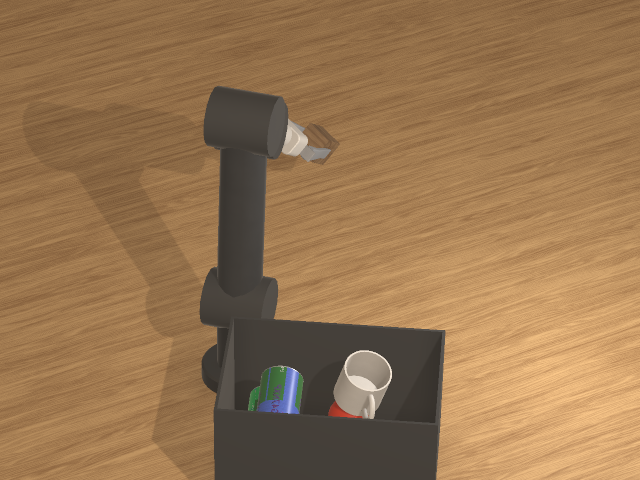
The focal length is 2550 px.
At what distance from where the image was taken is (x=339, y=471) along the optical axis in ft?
14.32

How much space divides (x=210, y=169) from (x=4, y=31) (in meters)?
0.72

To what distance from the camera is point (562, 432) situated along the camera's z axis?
4.62 m

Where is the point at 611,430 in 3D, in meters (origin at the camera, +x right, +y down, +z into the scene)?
(0.528, 0.345, 4.621)

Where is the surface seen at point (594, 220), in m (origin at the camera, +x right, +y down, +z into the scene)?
(0.554, -0.039, 5.149)

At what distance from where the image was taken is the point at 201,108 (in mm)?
5461

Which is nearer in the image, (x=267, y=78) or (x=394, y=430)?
(x=394, y=430)

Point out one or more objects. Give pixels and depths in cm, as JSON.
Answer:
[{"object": "mug", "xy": [362, 383], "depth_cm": 448.0}]

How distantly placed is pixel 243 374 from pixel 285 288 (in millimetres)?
398

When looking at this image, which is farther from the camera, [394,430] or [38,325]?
[38,325]

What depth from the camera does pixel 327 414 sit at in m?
4.63

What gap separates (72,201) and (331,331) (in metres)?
0.88

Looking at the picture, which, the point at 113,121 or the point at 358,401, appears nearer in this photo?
the point at 358,401

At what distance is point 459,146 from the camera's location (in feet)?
17.58

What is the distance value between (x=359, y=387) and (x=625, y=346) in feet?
2.22

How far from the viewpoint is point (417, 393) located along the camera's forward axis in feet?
15.02

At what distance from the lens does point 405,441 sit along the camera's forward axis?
14.150ft

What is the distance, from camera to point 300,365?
4.56 m
